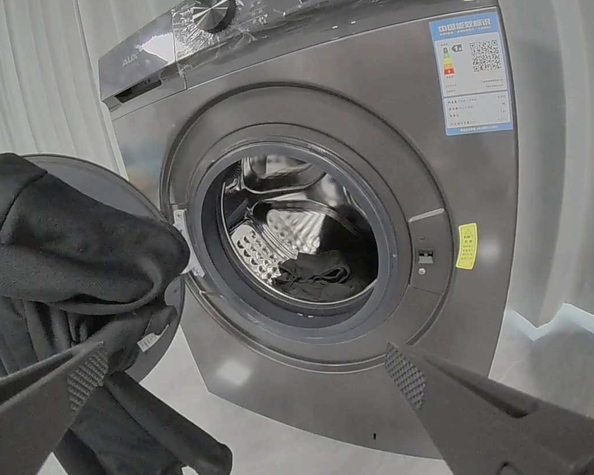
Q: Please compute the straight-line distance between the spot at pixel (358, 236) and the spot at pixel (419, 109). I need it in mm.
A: 432 mm
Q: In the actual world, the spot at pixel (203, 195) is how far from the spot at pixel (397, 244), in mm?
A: 285 mm
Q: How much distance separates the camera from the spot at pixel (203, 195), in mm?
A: 443 mm
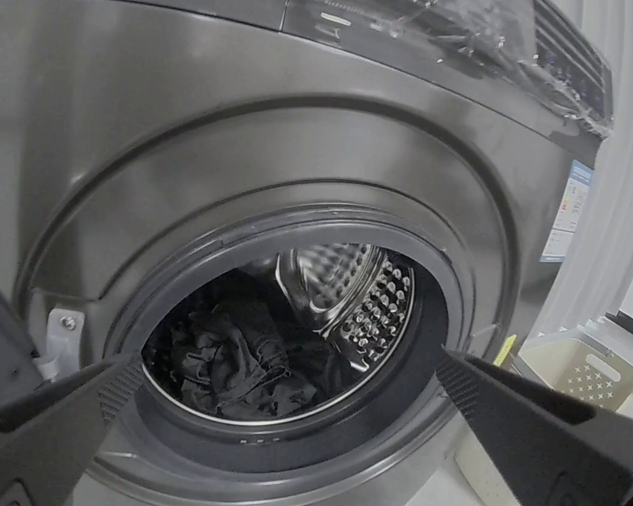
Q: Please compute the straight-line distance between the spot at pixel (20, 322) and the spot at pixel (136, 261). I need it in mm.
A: 78 mm
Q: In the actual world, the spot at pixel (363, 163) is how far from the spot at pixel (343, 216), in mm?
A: 35 mm
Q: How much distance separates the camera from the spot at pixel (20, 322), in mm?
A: 130 mm
